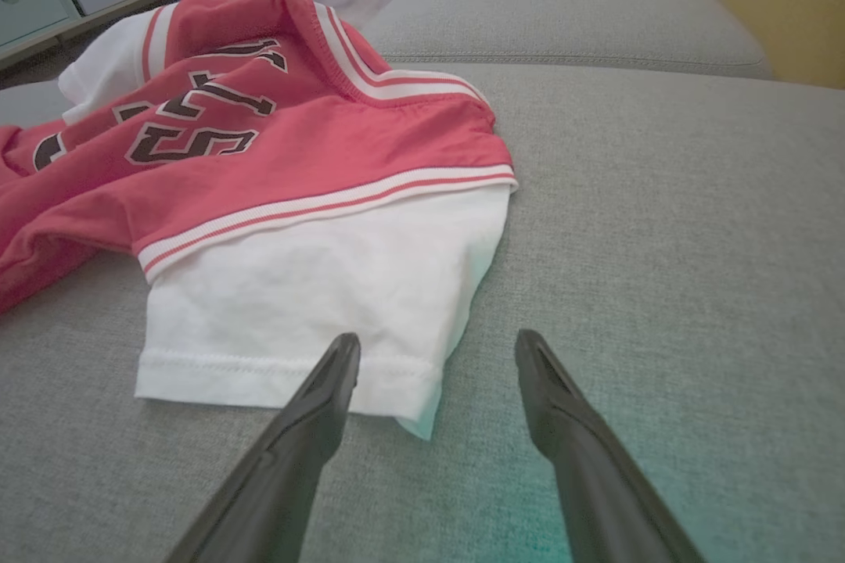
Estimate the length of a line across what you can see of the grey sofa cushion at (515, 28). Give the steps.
Real size ≈ 49.4 cm
Edges: (371, 22), (755, 39)
Apparent size = sqrt((755 - 371)^2 + (39 - 22)^2) = 384 px
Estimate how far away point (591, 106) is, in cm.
24.2
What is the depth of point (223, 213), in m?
0.164
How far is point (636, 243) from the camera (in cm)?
16.1
